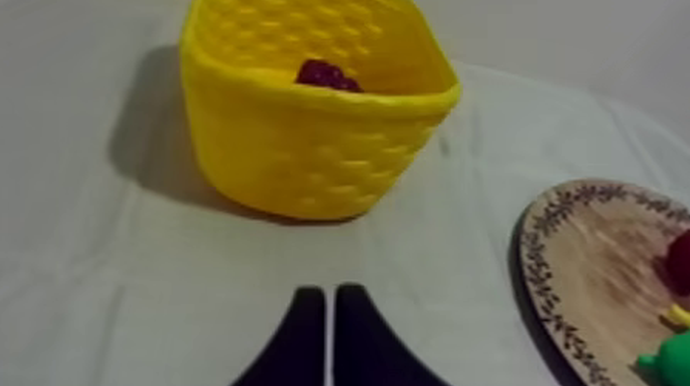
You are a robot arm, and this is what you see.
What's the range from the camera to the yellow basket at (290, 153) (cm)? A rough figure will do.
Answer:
37 cm.
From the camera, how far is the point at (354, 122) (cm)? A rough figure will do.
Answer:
36 cm.
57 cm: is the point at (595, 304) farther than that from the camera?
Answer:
No.
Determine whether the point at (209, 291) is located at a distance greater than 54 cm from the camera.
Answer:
No.
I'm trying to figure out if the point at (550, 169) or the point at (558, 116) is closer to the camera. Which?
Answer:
The point at (550, 169).
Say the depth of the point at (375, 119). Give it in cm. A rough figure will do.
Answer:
36 cm.
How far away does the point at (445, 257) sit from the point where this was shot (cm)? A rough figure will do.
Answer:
44 cm.
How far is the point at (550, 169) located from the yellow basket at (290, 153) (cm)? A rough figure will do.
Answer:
31 cm.
